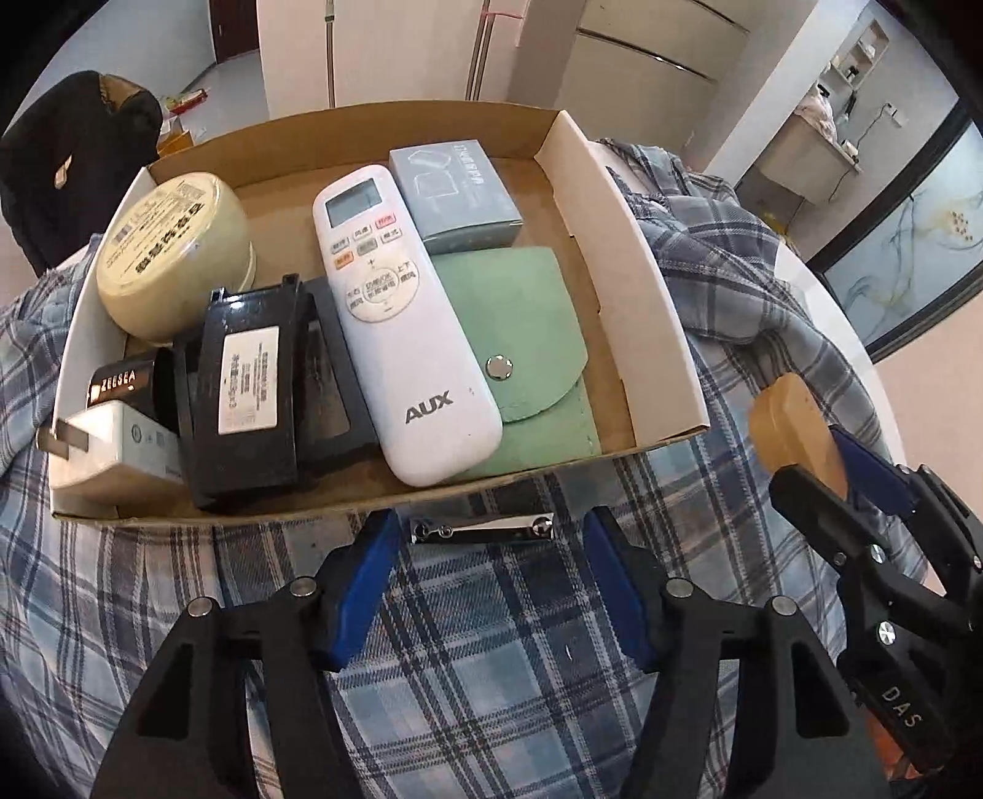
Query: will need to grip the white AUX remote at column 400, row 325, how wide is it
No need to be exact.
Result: Maybe 4 cm.
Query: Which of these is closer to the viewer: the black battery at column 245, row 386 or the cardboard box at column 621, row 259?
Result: Closer: the black battery
